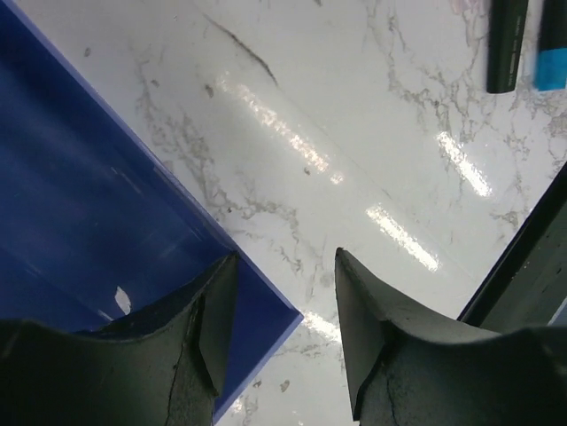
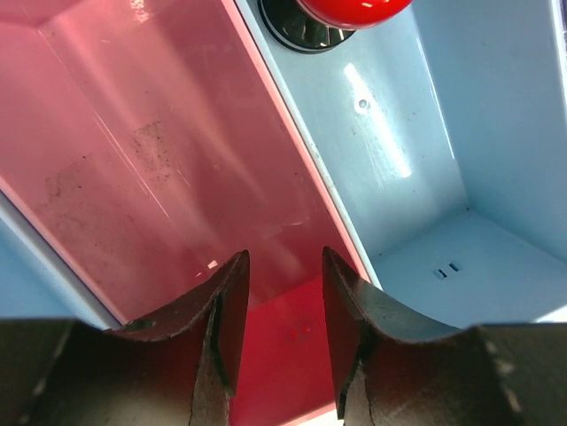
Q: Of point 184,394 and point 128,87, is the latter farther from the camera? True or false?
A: True.
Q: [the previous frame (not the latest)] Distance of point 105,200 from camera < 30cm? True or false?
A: True.
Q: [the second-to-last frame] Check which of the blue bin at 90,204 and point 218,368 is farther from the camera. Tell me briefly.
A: It's the blue bin at 90,204.
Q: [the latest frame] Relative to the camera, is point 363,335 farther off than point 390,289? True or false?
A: False.
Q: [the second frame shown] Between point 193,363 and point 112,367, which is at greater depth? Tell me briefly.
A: Point 193,363 lies farther out.
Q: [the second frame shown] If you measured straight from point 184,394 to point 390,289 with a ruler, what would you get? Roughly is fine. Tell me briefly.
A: 17cm
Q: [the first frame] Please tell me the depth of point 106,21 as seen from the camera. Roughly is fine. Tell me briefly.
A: The camera is 16cm from point 106,21.
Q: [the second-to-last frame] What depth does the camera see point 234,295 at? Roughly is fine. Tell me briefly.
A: The depth is 14cm.
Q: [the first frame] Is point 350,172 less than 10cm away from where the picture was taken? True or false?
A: False.
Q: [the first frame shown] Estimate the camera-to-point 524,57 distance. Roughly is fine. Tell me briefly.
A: It's 29cm away.
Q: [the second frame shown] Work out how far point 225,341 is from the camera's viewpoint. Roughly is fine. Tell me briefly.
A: It's about 9cm away.
